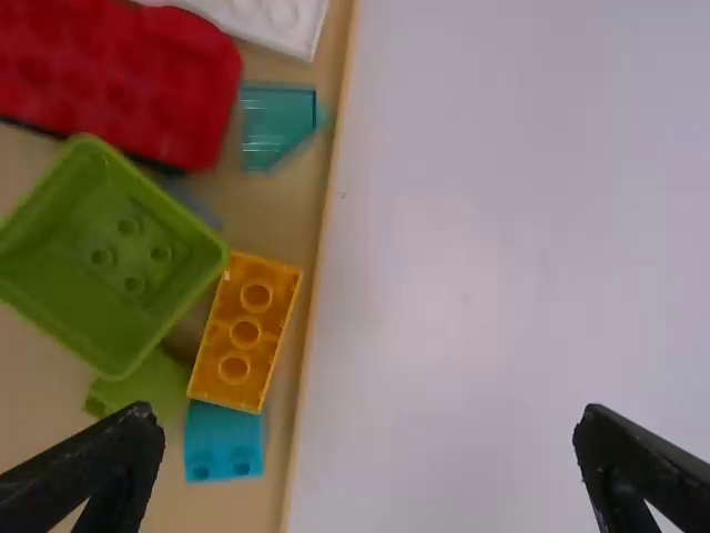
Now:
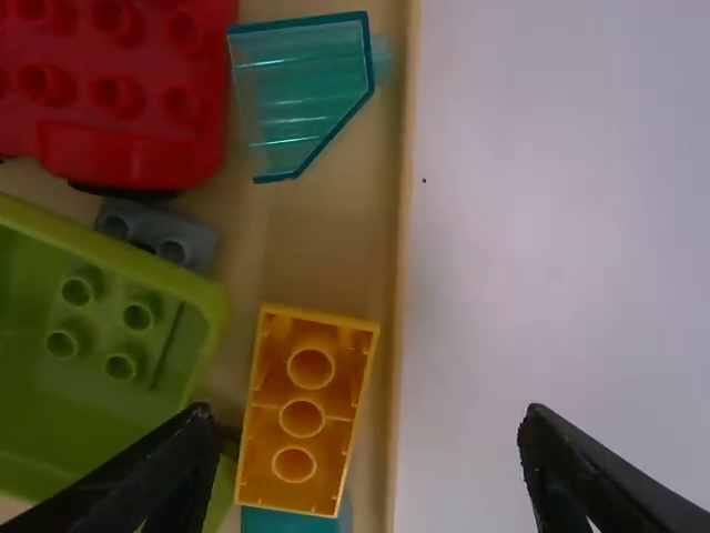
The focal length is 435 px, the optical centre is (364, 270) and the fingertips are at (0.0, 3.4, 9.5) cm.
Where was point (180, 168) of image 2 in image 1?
[191, 155]
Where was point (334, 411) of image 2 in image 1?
[267, 331]
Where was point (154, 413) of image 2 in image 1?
[144, 325]
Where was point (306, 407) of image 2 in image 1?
[248, 327]
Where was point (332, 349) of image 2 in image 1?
[271, 285]
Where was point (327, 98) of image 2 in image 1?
[288, 129]
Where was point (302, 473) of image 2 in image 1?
[239, 376]
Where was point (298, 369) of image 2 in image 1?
[247, 298]
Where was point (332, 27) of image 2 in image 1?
[293, 94]
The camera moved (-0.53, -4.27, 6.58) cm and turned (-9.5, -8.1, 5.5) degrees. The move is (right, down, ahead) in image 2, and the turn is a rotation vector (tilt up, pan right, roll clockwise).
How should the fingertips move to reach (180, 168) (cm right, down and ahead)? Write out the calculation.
Match in image 1: (191, 155)
Lens distortion: small
Without the rotation = (191, 155) rotated by (9.5, 8.1, -5.5) degrees = (238, 96)
Disparity in y = 96 - 168 = -72 px
Pixels from centre = 96 - 270 = -174 px
Depth = (focal length × move down - pixels from centre × move ahead) / disparity = (435 × (-4.27) - (-174) × 6.58) / (-72) = (-1857.45 - (-1144.92)) / (-72) = -712.53 / (-72) = 9.9 cm
Right of the camera = (x - centre x) × depth / focal length = (180 - 364) × 9.9 / 435 = -4.2 cm
Down from the camera = (y - centre y) × depth / focal length = (168 - 270) × 9.9 / 435 = -2.3 cm
Offset = (right, down, depth) - fingertips = (-4.2, -2.3, 9.9) - (0.0, 3.4, 9.5) = (-4.2, -5.7, 0.4) cm
Would the fingertips close on that exact spot? no
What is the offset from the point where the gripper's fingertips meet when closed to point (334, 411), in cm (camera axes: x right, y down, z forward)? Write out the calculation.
Match in image 1: (267, 331)
Lens distortion: small
Without the rotation = (267, 331) rotated by (9.5, 8.1, -5.5) degrees = (333, 264)
Disparity in y = 264 - 411 = -147 px
Pixels from centre = 264 - 270 = -6 px
Depth = (focal length × move down - pixels from centre × move ahead) / disparity = (435 × (-4.27) - (-6) × 6.58) / (-147) = (-1857.45 - (-39.48)) / (-147) = -1817.97 / (-147) = 12.4 cm
Right of the camera = (x - centre x) × depth / focal length = (334 - 364) × 12.4 / 435 = -0.9 cm
Down from the camera = (y - centre y) × depth / focal length = (411 - 270) × 12.4 / 435 = 4.0 cm
Offset = (right, down, depth) - fingertips = (-0.9, 4.0, 12.4) - (0.0, 3.4, 9.5) = (-0.9, 0.6, 2.9) cm
Would the fingertips close on that exact spot? no
